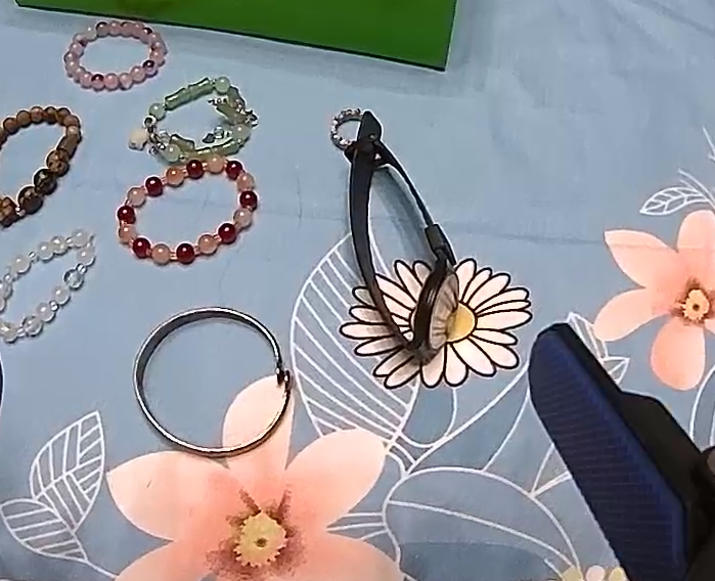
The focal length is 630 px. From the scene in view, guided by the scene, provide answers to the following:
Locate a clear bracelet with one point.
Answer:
(42, 286)

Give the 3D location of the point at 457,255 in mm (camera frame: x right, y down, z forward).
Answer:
(43, -14, 269)

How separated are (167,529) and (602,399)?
17.7 cm

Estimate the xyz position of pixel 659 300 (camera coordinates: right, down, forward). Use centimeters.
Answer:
(13.6, 1.0, 26.2)

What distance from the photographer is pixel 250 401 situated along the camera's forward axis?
23.9cm

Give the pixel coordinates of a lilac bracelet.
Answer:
(117, 56)

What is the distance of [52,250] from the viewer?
257mm

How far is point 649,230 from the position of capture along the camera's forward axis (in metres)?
0.276

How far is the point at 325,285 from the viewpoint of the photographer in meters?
0.260

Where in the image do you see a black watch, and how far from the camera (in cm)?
(398, 235), 27.1 cm

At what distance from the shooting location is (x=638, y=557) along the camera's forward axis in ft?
0.256

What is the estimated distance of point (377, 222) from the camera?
10.81 inches

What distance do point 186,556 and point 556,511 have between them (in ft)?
0.447

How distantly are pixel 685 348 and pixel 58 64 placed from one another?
1.157ft

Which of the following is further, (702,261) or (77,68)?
(77,68)

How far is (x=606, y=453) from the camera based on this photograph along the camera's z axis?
9.1cm

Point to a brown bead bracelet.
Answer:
(30, 166)

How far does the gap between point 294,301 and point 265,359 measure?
1.08 inches

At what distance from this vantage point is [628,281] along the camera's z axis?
26.5 cm

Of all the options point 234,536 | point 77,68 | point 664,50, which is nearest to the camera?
point 234,536

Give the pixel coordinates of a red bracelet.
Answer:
(188, 210)

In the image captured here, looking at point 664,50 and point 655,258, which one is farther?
point 664,50

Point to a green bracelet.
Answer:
[200,118]
